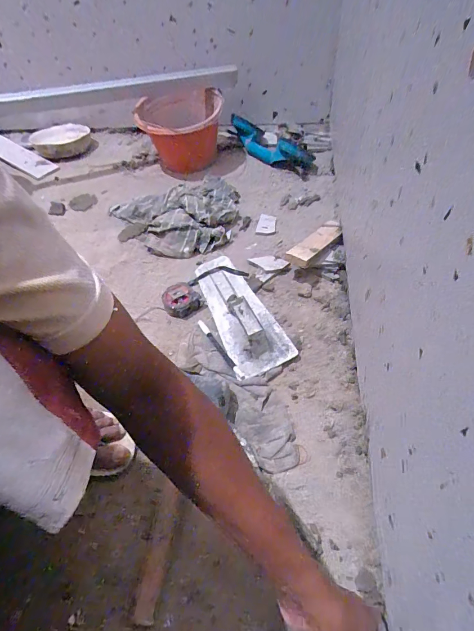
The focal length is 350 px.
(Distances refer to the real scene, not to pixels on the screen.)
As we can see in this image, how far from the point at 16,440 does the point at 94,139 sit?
129.8 centimetres

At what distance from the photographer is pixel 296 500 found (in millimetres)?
481

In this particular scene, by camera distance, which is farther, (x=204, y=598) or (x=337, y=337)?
(x=337, y=337)

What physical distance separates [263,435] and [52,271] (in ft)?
1.37

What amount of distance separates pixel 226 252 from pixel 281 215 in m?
0.19

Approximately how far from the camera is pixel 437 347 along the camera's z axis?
0.55 m

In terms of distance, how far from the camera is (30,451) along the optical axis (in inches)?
6.65

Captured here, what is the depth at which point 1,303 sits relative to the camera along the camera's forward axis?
0.18 meters

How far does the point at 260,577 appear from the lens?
0.44 m

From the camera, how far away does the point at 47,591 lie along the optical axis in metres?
0.43

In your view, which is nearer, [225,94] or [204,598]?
[204,598]

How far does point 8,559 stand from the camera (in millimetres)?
435

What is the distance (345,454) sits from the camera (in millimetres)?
513

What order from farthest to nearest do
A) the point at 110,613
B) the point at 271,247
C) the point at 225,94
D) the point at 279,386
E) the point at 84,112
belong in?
the point at 84,112 → the point at 225,94 → the point at 271,247 → the point at 279,386 → the point at 110,613

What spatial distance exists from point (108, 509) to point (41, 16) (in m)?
1.40

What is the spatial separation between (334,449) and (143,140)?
106.7cm

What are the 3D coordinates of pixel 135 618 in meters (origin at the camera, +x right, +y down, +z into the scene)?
(-0.122, 0.363, 0.419)

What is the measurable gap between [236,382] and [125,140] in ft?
3.23

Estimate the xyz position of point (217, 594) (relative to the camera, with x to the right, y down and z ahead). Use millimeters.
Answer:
(-24, 342, 428)

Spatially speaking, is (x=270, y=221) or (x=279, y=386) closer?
(x=279, y=386)

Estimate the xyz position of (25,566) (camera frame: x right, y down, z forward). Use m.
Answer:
(-0.264, 0.314, 0.437)

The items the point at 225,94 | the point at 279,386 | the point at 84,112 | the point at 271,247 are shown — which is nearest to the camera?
the point at 279,386

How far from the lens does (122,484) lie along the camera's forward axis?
0.50 metres
